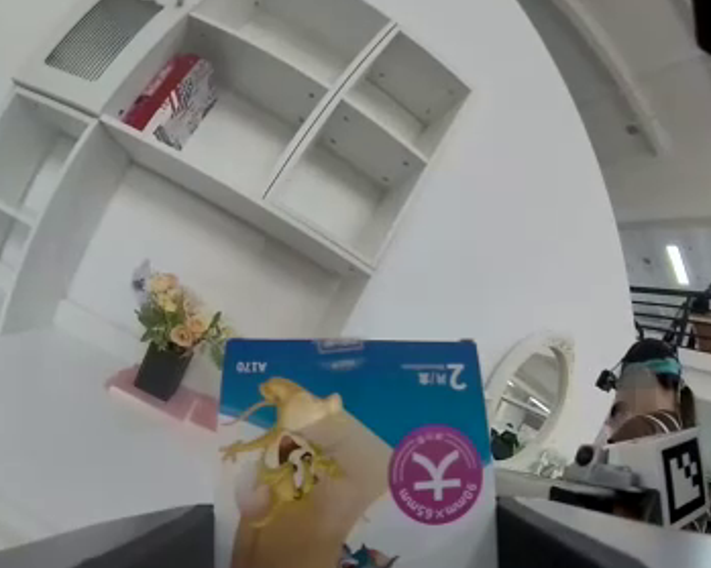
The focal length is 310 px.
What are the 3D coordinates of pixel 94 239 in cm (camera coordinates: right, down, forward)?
(-70.9, -16.1, 72.3)

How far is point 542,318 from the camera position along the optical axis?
4.089 feet

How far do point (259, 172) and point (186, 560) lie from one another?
3.078ft

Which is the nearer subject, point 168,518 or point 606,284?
point 168,518

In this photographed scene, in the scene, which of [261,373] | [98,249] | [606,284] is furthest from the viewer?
[606,284]

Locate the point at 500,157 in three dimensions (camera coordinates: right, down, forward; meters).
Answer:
(0.560, -0.522, 1.168)

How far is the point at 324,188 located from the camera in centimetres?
93.1

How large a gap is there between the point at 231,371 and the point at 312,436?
3.5 centimetres

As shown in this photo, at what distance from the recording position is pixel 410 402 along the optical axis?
0.090 m

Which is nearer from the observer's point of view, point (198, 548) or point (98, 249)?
point (198, 548)

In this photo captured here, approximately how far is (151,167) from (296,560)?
965 millimetres

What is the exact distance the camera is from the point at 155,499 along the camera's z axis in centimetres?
33.2

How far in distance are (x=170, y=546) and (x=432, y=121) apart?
1181 mm

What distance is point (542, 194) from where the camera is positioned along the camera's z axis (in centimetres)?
125.5

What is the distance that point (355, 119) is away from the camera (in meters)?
0.747

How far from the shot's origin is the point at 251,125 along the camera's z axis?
87.0 centimetres

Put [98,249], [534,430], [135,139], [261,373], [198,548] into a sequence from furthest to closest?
[534,430]
[98,249]
[135,139]
[261,373]
[198,548]

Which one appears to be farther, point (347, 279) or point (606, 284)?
point (606, 284)

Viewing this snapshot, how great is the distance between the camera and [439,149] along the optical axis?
78.1cm

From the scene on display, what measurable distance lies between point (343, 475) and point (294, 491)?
1.6 cm

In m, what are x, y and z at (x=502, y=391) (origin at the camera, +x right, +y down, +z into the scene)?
(0.589, 0.408, 1.091)

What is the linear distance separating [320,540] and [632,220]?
6.330 meters

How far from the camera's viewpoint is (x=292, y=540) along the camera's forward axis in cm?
6.8
